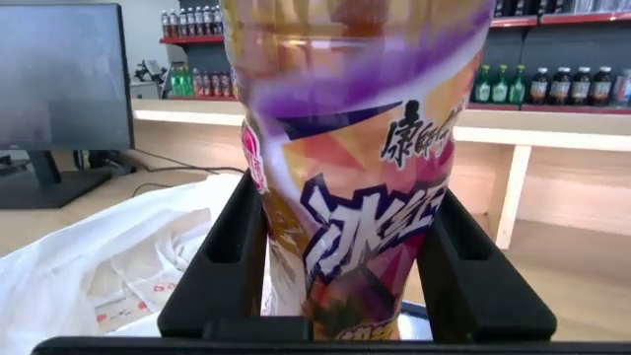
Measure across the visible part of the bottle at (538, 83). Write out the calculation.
Real size ~ 19.2 cm
Endpoints: (535, 104), (542, 67)
Size in pixels = sqrt((542 - 535)**2 + (104 - 67)**2) = 38 px
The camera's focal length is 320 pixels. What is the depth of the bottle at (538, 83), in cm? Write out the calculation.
Depth = focal length * real size / size in pixels = 320 * 19.2 / 38 = 161.7 cm
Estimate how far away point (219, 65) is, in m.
2.352
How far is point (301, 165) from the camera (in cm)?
7.1
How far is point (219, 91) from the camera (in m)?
2.211
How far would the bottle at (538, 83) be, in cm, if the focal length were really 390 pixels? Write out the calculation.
Depth = focal length * real size / size in pixels = 390 * 19.2 / 38 = 197.1 cm
